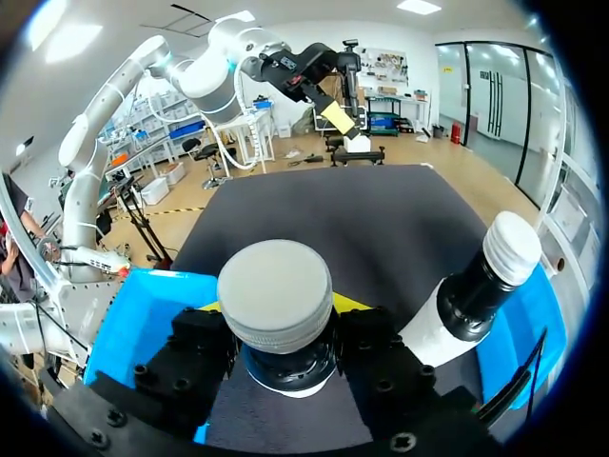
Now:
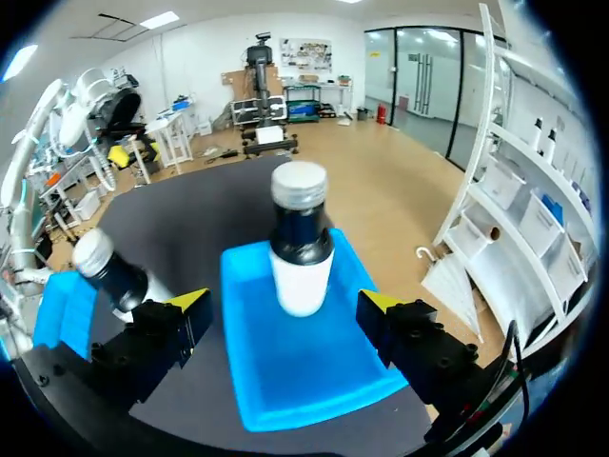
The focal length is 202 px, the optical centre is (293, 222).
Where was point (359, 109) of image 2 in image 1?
[434, 126]
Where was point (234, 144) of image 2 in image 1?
[315, 150]
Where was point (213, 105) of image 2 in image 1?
[292, 108]
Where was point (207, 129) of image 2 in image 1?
[287, 132]
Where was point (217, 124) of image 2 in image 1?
[296, 128]
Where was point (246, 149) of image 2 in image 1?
[334, 157]
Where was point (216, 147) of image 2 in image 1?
[298, 150]
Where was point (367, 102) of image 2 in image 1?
[441, 119]
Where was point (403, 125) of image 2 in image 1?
[476, 146]
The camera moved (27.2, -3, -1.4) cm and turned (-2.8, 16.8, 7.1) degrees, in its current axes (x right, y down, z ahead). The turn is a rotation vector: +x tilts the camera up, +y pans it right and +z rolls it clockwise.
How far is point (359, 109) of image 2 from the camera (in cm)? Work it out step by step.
In image 1: (434, 126)
Lens distortion: too large to triangulate
Depth ≈ 355.2 cm
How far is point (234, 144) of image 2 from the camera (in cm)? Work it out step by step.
In image 1: (315, 150)
Lens distortion: too large to triangulate
Depth ≈ 280.2 cm
